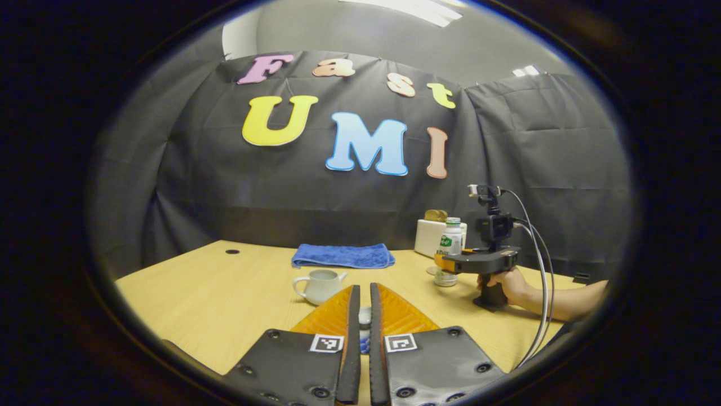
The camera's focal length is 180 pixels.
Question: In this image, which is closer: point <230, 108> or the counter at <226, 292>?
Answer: The counter at <226, 292>

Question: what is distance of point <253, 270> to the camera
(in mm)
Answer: 420 mm

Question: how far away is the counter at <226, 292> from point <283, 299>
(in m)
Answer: 0.138 m

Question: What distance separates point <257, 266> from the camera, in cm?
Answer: 46.1 cm

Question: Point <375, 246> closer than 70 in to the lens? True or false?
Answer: True

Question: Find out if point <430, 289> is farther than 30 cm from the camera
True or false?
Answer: True

